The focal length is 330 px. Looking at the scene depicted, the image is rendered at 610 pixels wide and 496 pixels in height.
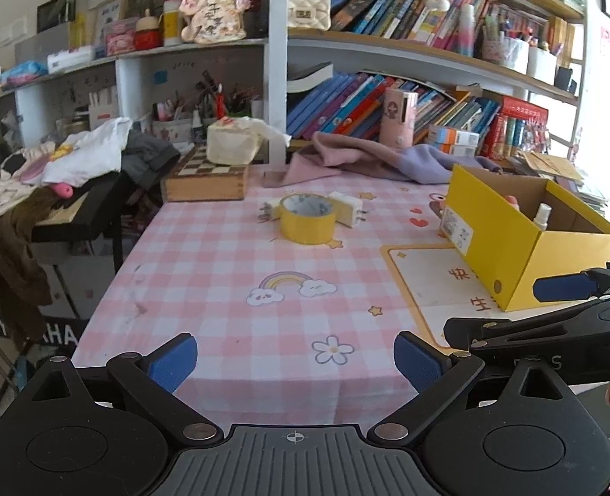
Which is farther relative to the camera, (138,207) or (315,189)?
(138,207)

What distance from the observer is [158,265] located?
411 millimetres

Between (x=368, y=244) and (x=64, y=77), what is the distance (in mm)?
1180

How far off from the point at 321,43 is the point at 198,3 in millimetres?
342

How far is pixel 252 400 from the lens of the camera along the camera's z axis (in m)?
0.283

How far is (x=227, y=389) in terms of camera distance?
10.87 inches

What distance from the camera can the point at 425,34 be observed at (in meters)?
0.699

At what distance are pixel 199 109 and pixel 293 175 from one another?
1.410ft

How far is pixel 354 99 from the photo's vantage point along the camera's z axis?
31.23 inches

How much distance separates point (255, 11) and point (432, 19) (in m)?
0.466

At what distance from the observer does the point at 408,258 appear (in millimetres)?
456

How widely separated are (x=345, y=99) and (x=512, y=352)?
0.809 meters

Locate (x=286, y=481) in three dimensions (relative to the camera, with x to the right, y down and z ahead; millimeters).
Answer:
(-3, 40, 46)

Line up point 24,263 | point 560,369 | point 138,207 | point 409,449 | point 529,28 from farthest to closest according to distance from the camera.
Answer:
point 138,207
point 529,28
point 24,263
point 560,369
point 409,449

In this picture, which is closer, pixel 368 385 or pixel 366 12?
pixel 368 385

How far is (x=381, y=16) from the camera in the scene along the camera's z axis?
2.223ft

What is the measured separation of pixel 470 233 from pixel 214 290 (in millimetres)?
366

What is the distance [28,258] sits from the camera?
46.2 centimetres

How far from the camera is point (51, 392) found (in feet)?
0.213

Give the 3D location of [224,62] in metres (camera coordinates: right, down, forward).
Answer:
(-0.251, -0.587, 0.891)

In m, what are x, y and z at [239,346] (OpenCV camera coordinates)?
(-0.064, 0.097, 0.306)

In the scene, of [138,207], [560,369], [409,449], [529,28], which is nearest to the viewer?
[409,449]

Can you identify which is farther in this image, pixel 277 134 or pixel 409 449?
pixel 277 134
